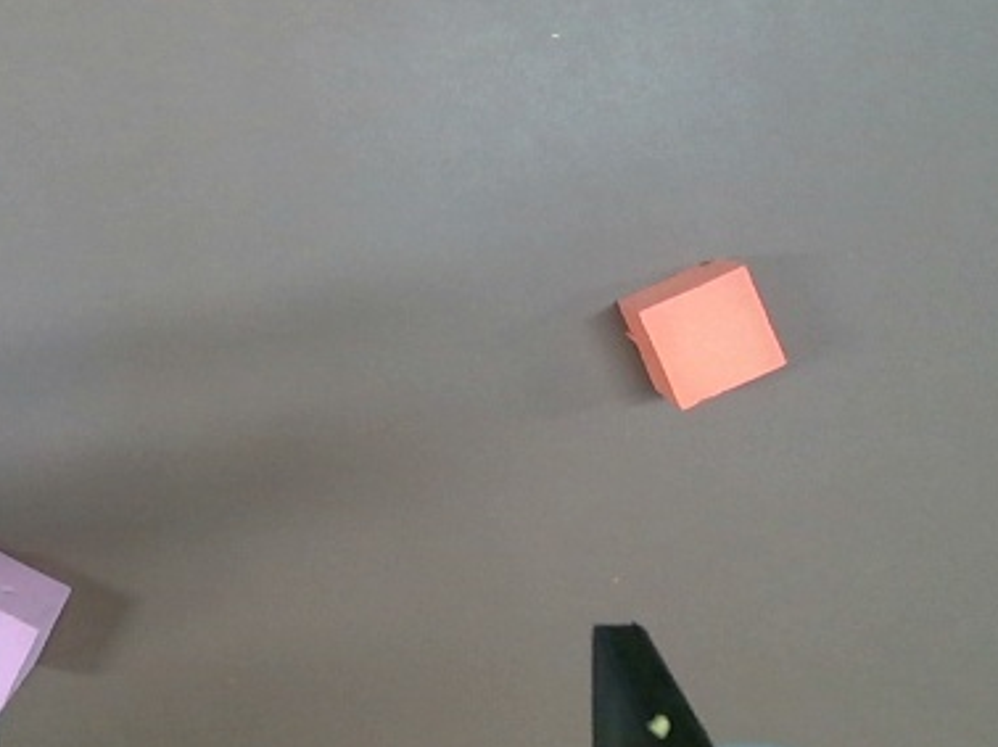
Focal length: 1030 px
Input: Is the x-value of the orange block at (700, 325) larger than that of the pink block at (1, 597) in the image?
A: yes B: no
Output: A: yes
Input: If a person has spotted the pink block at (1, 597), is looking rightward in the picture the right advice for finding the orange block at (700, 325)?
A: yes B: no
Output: A: yes
